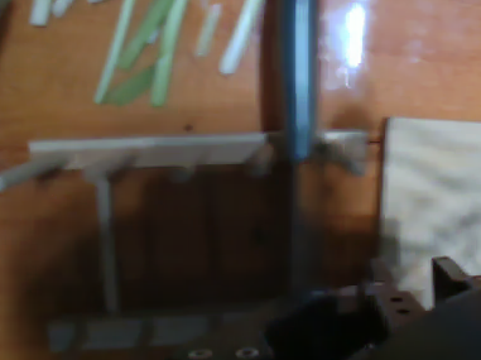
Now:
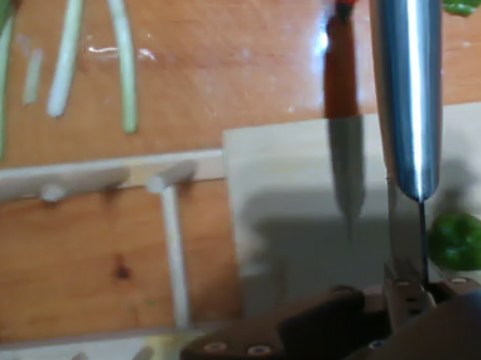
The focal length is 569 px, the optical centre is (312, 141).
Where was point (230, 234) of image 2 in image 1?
[376, 215]
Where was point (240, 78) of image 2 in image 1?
[407, 69]
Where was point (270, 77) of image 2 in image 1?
[436, 73]
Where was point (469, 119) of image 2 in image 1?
out of view
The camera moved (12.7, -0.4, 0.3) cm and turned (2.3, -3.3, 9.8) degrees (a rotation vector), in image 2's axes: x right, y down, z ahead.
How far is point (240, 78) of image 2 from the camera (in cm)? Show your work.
Same point in image 1: (407, 69)
Lens distortion: small
Corrected for the turn = (407, 69) rotated by (-2.3, 3.3, -9.8) degrees = (429, 73)
Parallax in x = 429 - 240 = 189 px
Pixels from centre = 429 - 312 = 117 px
Depth = (focal length × move right - pixels from centre × move ahead) / parallax = (569 × 12.7 - 117 × 0.3) / 189 = (7226.3 - 35.1) / 189 = 7191.2 / 189 = 38.0 cm
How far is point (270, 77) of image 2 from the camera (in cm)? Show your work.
Same point in image 1: (436, 73)
Lens distortion: small
Corrected for the turn = (436, 73) rotated by (-2.3, 3.3, -9.8) degrees = (458, 72)
Parallax in x = 458 - 270 = 188 px
Pixels from centre = 458 - 312 = 146 px
Depth = (focal length × move right - pixels from centre × move ahead) / parallax = (569 × 12.7 - 146 × 0.3) / 188 = (7226.3 - 43.8) / 188 = 7182.5 / 188 = 38.2 cm
